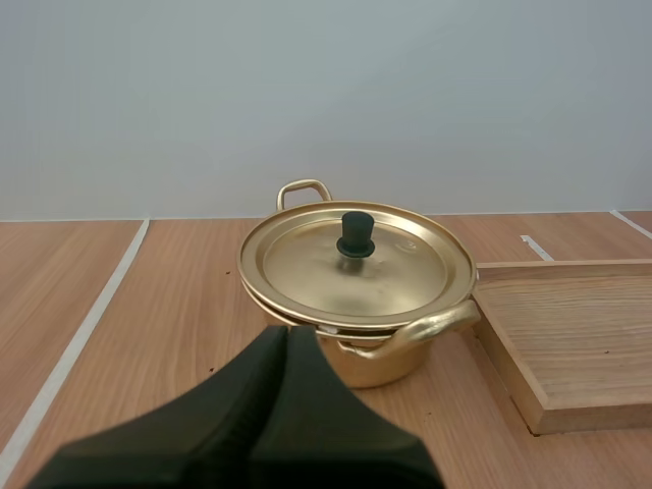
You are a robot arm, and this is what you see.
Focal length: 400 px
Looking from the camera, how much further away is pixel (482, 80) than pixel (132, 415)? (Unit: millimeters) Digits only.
181
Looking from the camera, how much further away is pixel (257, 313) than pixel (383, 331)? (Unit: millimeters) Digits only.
116
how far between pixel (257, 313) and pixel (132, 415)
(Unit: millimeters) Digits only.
120
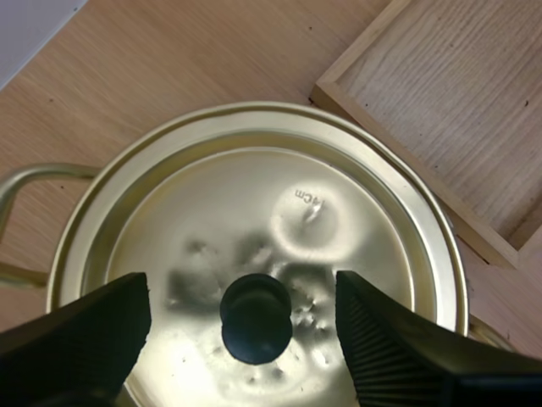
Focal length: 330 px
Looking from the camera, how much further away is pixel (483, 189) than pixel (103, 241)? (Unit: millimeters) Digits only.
68
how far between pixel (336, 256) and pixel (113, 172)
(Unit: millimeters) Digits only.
99
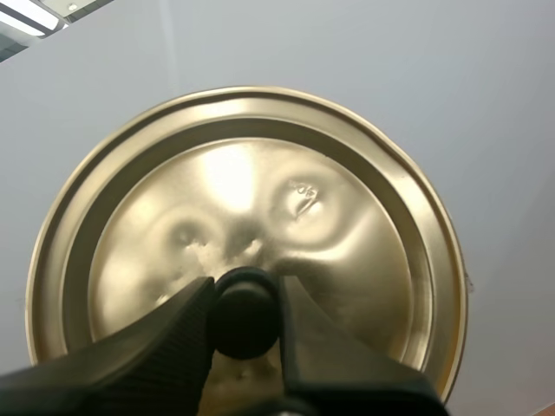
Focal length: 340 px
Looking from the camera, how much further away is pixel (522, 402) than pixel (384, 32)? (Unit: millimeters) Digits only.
151
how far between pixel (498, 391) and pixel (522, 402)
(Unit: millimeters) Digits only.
57
